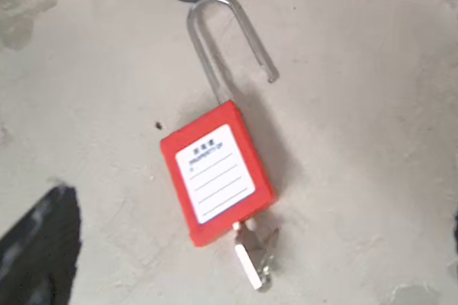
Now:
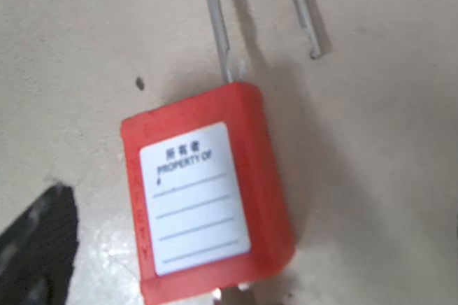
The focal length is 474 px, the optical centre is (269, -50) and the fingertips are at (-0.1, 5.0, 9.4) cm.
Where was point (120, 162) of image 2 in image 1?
[153, 178]
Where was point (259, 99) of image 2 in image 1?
[242, 111]
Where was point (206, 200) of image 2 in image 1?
[224, 171]
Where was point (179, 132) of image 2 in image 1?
[199, 137]
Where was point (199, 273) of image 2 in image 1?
[226, 214]
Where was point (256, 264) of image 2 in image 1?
[262, 197]
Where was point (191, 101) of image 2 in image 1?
[204, 117]
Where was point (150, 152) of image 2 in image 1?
[182, 154]
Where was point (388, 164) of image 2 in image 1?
[323, 132]
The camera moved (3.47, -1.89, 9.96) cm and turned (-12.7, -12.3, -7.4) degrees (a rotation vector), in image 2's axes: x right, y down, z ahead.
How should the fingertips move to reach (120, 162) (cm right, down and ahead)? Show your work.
Match in image 1: (153, 178)
Lens distortion: small
Without the rotation = (153, 178) rotated by (12.7, 12.3, 7.4) degrees = (243, 46)
Disparity in x = 243 − 120 = 123 px
Pixels from centre = 243 − 269 = -26 px
Depth = (focal length × move right − pixels from centre × move ahead) / disparity = (474 × 3.47 − (-26) × 9.96) / 123 = (1644.78 − (-258.96)) / 123 = 1903.74 / 123 = 15.5 cm
Right of the camera ≈ -4.9 cm
Down from the camera ≈ 6.5 cm
From the fingertips = (right, down, depth) − fingertips = (-4.9, 6.5, 15.5) − (-0.1, 5.0, 9.4) = (-4.8, 1.5, 6.1) cm
Is that point where the fingertips would close? no
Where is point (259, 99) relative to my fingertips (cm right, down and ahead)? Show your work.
Match in image 1: (242, 111)
Lens distortion: small
Without the rotation = (242, 111) rotated by (12.7, 12.3, 7.4) degrees = (330, 3)
Disparity in y = 3 − 99 = -96 px
Pixels from centre = 3 − (-50) = 53 px
Depth = (focal length × move down − pixels from centre × move ahead) / disparity = (474 × (-1.89) − 53 × 9.96) / (-96) = (-895.86 − 527.88) / (-96) = -1423.74 / (-96) = 14.8 cm
Right of the camera ≈ -0.3 cm
Down from the camera ≈ 4.4 cm
From the fingertips = (right, down, depth) − fingertips = (-0.3, 4.4, 14.8) − (-0.1, 5.0, 9.4) = (-0.2, -0.6, 5.4) cm
Is that point where the fingertips would close? no
